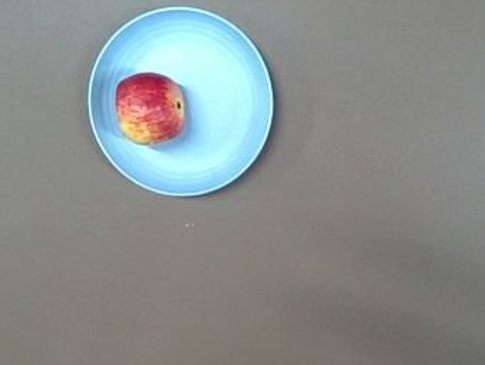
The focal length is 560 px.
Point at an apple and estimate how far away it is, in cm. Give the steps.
Pixel: (149, 96)
Edges: (149, 72), (149, 144)
Apparent size = 144 − 72 = 72 px
Real size ≈ 7.1 cm
Depth = focal length × real size / apparent size = 560 × 7.1 / 72 = 55.2 cm
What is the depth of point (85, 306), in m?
0.67
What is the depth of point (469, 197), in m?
0.62
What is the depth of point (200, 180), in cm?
62.0
